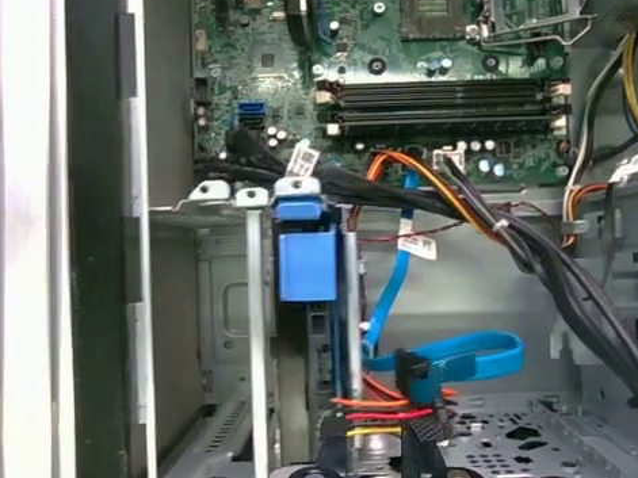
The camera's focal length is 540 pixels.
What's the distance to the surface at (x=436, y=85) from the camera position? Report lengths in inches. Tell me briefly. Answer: The depth is 13.4 inches.
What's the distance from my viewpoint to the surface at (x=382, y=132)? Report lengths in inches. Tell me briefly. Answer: I'd estimate 13.1 inches.
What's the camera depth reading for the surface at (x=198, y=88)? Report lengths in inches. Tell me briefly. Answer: Estimated at 13.6 inches.
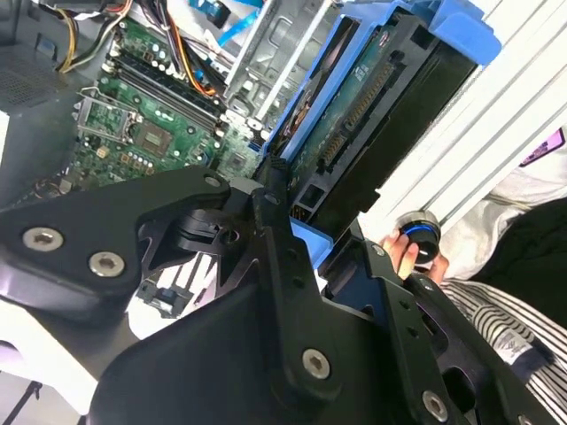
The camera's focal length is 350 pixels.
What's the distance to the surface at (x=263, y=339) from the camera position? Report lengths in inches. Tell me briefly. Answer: The depth is 2.7 inches.
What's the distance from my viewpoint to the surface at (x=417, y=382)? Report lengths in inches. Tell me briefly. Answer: I'd estimate 2.7 inches.
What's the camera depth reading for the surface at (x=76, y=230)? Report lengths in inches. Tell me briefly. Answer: Estimated at 2.7 inches.
